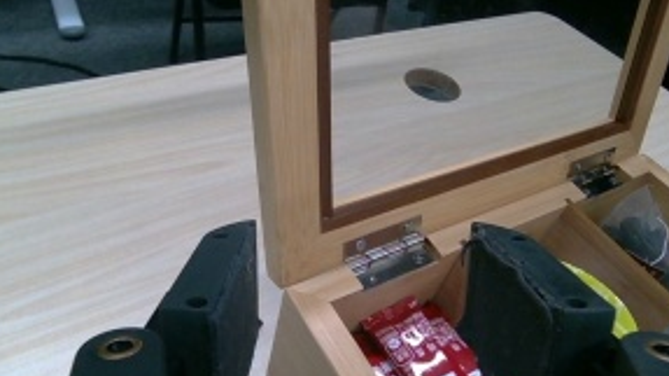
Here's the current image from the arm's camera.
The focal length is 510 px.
Which image direction, right or left, takes a centred tool away from the lid?
left
If this photo were printed across a two-page spread, which page would the lid be on, left or right?
right
If you rotated this photo by 180 degrees, would the hinge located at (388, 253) be the lower of the two, compared with the lid?
no
